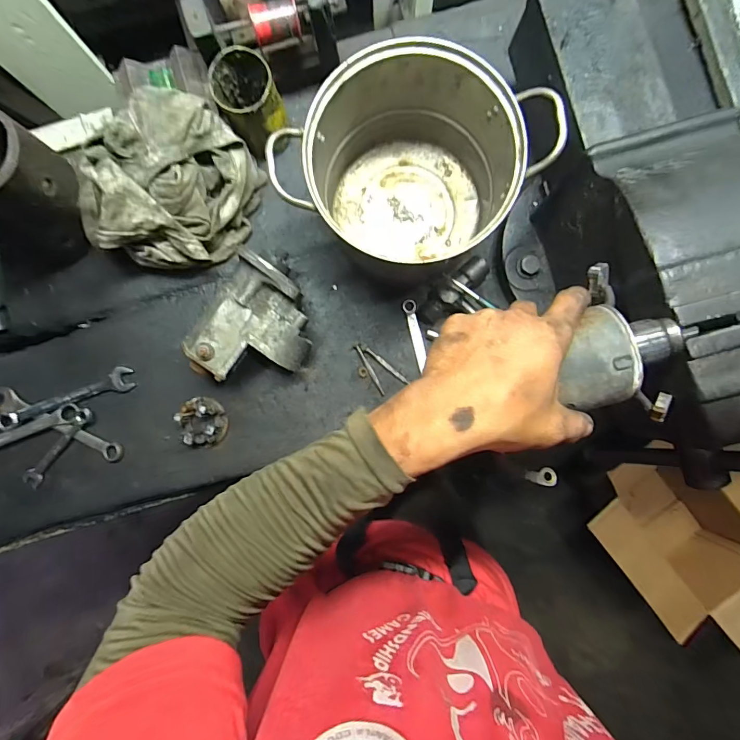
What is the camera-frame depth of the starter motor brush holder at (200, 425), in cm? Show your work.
Edge pixels: (173, 419), (228, 419)
True span parallel to the image plane ≈ 7.8 cm
Span in the image = 228 - 173 = 55 px
Focal length ≈ 400 px
Distance = focal length × true span / span in the image = 400 × 7.8 / 55 = 56.7 cm
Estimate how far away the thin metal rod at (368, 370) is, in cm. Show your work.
Edge pixels: (356, 343), (383, 396)
True span parallel to the image plane ≈ 8.4 cm
Span in the image = √((383 - 356)² + (396 - 343)²) = 59 px
Distance = focal length × true span / span in the image = 400 × 8.4 / 59 = 56.9 cm
